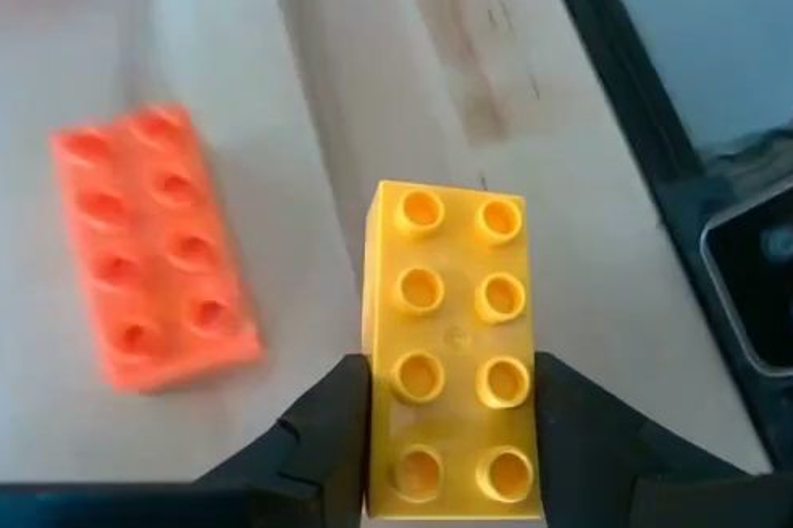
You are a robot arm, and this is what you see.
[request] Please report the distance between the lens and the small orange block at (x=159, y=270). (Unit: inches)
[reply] About 4.6in.
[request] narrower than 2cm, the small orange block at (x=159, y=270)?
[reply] Nope.
